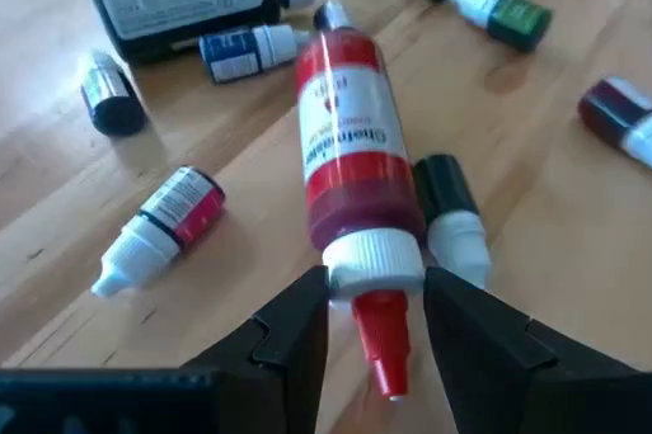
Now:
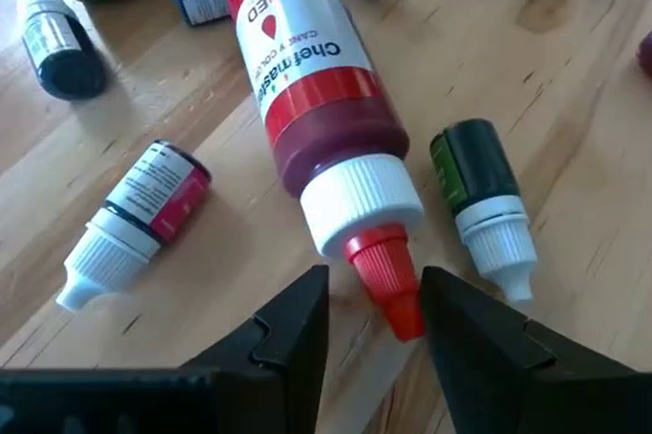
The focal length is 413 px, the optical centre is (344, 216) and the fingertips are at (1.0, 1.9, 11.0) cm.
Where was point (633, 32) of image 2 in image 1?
[577, 93]
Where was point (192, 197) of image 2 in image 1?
[209, 212]
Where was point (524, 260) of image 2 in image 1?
[479, 264]
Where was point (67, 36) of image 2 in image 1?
[118, 86]
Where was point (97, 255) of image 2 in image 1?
[129, 252]
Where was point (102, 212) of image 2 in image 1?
[136, 218]
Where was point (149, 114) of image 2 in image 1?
[175, 149]
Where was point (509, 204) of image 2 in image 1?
[469, 220]
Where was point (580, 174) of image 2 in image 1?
[533, 204]
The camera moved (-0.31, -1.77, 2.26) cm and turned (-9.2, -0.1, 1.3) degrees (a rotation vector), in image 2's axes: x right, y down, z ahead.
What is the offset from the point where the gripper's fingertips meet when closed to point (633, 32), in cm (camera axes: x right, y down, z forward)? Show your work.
Match in image 1: (577, 93)
Lens distortion: small
Without the rotation = (577, 93) rotated by (9.2, 0.1, -1.3) degrees = (589, 11)
Disparity in x = 589 - 633 = -44 px
Pixels from centre = 589 - 344 = 245 px
Depth = (focal length * move right - pixels from centre * move ahead) / disparity = (413 * (-0.31) - 245 * 2.26) / (-44) = (-128.03 - 553.7) / (-44) = -681.73 / (-44) = 15.5 cm
Right of the camera: about 11.0 cm
Down from the camera: about -7.0 cm
Offset = (right, down, depth) - fingertips = (11.0, -7.0, 15.5) - (1.0, 1.9, 11.0) = (10.0, -8.9, 4.5) cm
Would closing now pinch that exact spot? no
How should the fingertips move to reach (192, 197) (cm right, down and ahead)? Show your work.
Match in image 1: (209, 212)
Lens distortion: small
Without the rotation = (209, 212) rotated by (9.2, 0.1, -1.3) degrees = (207, 148)
Disparity in y = 148 - 197 = -49 px
Pixels from centre = 148 - 216 = -68 px
Depth = (focal length * move down - pixels from centre * move ahead) / disparity = (413 * (-1.77) - (-68) * 2.26) / (-49) = (-731.01 - (-153.68)) / (-49) = -577.33 / (-49) = 11.8 cm
Right of the camera = (x - centre x) * depth / focal length = (192 - 344) * 11.8 / 413 = -4.3 cm
Down from the camera = (y - centre y) * depth / focal length = (197 - 216) * 11.8 / 413 = -0.5 cm
Offset = (right, down, depth) - fingertips = (-4.3, -0.5, 11.8) - (1.0, 1.9, 11.0) = (-5.3, -2.4, 0.8) cm
Would closing now pinch that exact spot? no
